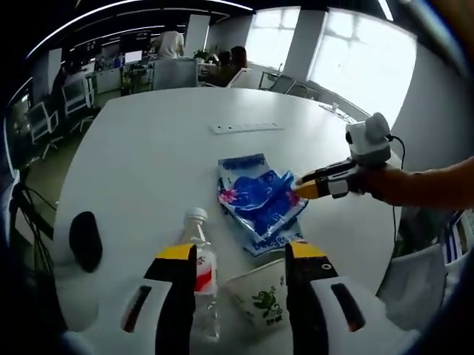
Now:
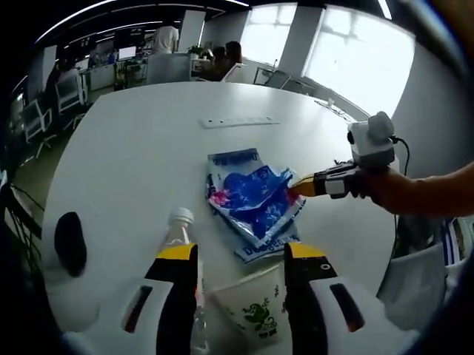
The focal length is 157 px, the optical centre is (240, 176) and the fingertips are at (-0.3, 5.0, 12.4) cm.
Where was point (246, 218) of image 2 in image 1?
[249, 216]
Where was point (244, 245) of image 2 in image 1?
[251, 241]
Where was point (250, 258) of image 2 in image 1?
[258, 252]
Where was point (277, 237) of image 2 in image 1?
[280, 234]
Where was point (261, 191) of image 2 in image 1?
[266, 192]
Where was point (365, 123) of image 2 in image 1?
[362, 124]
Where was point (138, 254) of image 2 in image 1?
[154, 251]
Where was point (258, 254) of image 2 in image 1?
[265, 249]
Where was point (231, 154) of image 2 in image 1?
[240, 160]
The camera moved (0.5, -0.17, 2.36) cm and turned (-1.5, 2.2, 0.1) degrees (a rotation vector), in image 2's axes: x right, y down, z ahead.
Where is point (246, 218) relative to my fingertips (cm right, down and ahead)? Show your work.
Match in image 1: (249, 216)
Lens distortion: small
With the camera's turn undone = (249, 216) rotated by (1.5, -2.2, -0.1) degrees = (243, 212)
Shift in y = 212 − 218 = -6 px, too small to triangulate
Depth ≈ 20.5 cm
Right of the camera = (x − centre x) × depth ÷ focal length = (246 − 240) × 20.5 ÷ 157 = 0.8 cm
Down from the camera = (y − centre y) × depth ÷ focal length = (218 − 176) × 20.5 ÷ 157 = 5.5 cm
From the fingertips = (right, down, depth) − fingertips = (0.8, 5.5, 20.5) − (-0.3, 5.0, 12.4) = (1.1, 0.5, 8.1) cm
Between the fingers? no
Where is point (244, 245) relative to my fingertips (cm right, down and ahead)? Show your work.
Match in image 1: (251, 241)
Lens distortion: small
With the camera's turn undone = (251, 241) rotated by (1.5, -2.2, -0.1) degrees = (245, 236)
Shift in y = 236 − 245 = -9 px, too small to triangulate
Depth ≈ 18.4 cm
Right of the camera ≈ 0.4 cm
Down from the camera ≈ 8.8 cm
From the fingertips = (right, down, depth) − fingertips = (0.4, 8.8, 18.4) − (-0.3, 5.0, 12.4) = (0.7, 3.8, 6.0) cm
Between the fingers? no
